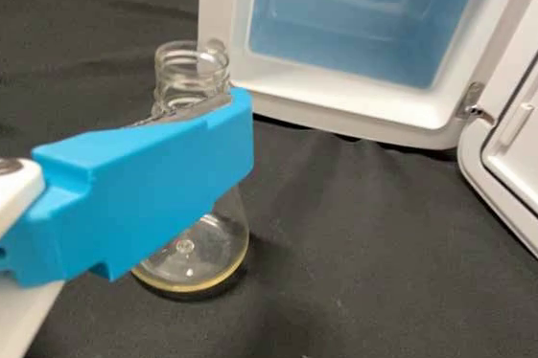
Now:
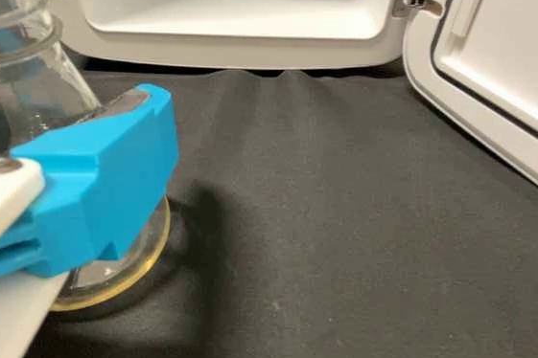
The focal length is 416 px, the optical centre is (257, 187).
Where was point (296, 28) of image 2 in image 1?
[378, 110]
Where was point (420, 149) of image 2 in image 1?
[459, 221]
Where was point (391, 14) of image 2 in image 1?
[455, 115]
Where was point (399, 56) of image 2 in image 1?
[455, 147]
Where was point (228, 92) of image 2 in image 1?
[317, 147]
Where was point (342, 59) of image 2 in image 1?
[409, 140]
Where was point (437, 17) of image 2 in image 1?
[490, 126]
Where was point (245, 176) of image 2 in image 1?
[324, 212]
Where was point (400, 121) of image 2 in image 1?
[447, 196]
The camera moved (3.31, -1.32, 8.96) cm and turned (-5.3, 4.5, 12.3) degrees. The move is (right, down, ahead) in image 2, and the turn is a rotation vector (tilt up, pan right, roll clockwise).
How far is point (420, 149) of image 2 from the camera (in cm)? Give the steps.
In image 1: (459, 221)
Lens distortion: small
Corrected for the turn = (459, 221) rotated by (5.3, -4.5, -12.3) degrees = (419, 143)
Shift in y = 143 - 149 = -6 px, too small to triangulate
Estimated depth ≈ 26.0 cm
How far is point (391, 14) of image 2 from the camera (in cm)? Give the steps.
In image 1: (455, 115)
Lens distortion: small
Corrected for the turn = (455, 115) rotated by (5.3, -4.5, -12.3) degrees = (397, 41)
Shift in y = 41 - 14 = 27 px
Pixels from centre = 41 - 187 = -146 px
Depth = (focal length × move down - pixels from centre × move ahead) / shift = (416 × (-1.32) - (-146) × 8.96) / 27 = (-549.12 - (-1308.16)) / 27 = 759.04 / 27 = 28.1 cm
